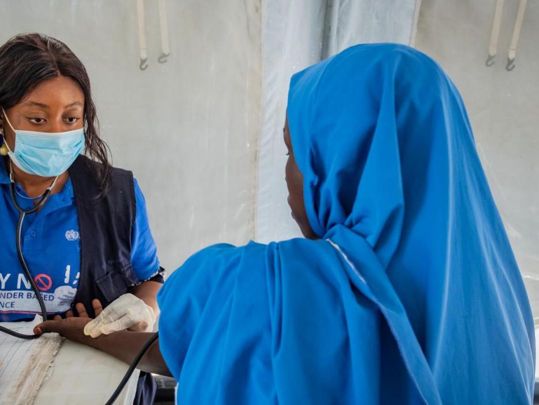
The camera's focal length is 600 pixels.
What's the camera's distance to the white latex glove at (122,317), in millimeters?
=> Approximately 1110 mm.
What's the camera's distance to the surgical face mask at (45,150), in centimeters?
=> 116.5 cm.
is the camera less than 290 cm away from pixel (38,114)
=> Yep.
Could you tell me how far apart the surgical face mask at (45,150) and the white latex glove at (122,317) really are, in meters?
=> Close to 0.354 m.
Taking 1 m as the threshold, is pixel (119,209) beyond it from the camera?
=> Yep.
